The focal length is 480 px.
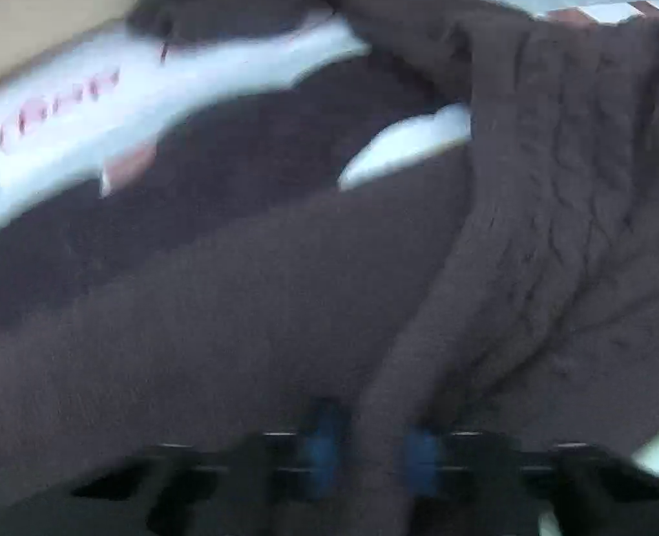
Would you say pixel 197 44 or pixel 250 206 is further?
pixel 197 44

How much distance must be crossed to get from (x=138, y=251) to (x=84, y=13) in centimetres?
23.2

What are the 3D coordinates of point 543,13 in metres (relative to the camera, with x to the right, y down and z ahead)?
(0.217, -0.271, 0.420)

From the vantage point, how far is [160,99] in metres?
0.29

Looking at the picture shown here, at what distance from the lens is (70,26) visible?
0.30 meters

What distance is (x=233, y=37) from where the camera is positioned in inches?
12.48

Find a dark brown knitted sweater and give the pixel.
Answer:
(588,169)

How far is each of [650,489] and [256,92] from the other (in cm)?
29.0

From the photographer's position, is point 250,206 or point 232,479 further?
point 250,206

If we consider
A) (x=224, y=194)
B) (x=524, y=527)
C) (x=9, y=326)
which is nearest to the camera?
(x=524, y=527)

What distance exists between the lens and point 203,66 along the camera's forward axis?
312 mm

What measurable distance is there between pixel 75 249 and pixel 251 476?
18.9cm

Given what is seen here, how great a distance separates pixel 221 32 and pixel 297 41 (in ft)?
0.19

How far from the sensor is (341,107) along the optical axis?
10.96 inches

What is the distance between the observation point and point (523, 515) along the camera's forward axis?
63 millimetres

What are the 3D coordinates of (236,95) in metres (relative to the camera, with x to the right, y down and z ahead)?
(-0.060, -0.110, 0.291)

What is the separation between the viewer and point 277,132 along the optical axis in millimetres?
268

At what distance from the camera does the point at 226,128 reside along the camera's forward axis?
272mm
